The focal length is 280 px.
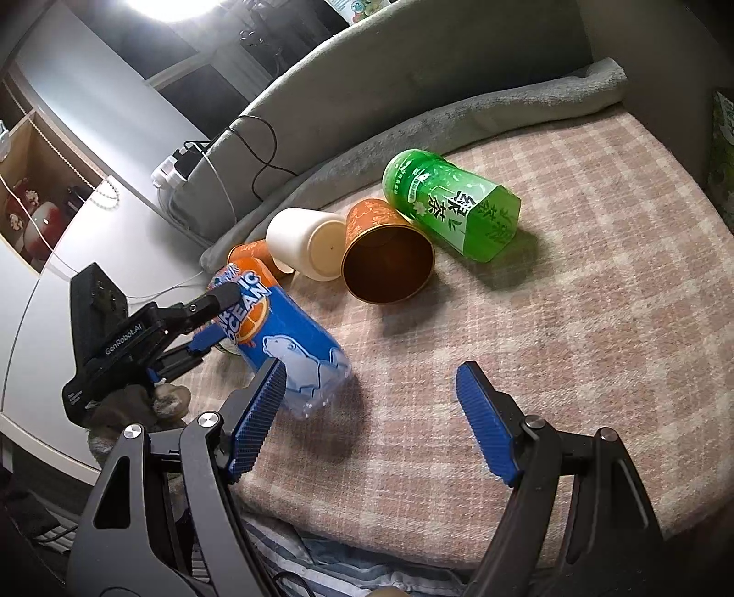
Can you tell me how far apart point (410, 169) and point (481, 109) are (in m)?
0.133

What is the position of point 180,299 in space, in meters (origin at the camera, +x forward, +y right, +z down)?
(0.558, -0.440, 0.021)

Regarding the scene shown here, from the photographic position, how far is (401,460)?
0.155 m

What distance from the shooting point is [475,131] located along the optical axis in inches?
10.38

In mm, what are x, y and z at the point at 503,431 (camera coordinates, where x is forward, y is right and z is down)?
(70, 40, 42)

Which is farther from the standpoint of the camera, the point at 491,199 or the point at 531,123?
the point at 531,123

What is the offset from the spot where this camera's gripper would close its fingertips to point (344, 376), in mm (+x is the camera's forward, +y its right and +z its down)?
(57, -17, 22)

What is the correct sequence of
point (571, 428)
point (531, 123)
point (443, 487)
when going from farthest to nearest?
1. point (531, 123)
2. point (443, 487)
3. point (571, 428)

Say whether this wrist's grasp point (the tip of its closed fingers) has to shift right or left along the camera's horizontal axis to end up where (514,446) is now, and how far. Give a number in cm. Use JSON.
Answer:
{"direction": "right", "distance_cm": 4.1}

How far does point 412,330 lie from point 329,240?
117 mm

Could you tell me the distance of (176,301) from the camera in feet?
1.795

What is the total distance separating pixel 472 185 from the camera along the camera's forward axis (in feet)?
0.550

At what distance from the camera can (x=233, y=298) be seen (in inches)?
7.00

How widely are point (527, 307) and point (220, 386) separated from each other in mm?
363

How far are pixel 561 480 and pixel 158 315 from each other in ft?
0.782

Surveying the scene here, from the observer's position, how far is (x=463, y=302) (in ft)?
0.636

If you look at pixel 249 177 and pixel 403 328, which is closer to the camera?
pixel 403 328

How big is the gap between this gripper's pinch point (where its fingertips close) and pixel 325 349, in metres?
0.062

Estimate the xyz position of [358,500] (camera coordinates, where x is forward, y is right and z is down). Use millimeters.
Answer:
(152, -7, 142)

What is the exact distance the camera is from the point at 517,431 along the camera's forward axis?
6.8cm

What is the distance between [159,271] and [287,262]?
46.1 centimetres

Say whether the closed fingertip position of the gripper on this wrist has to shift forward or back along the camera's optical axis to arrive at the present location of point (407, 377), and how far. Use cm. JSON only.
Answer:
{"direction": "forward", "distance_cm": 5.8}

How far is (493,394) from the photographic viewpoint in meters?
0.086

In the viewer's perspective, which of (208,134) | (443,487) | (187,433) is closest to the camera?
(187,433)

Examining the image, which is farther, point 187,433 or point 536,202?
point 536,202

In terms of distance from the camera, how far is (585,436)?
62mm

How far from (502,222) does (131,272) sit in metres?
0.675
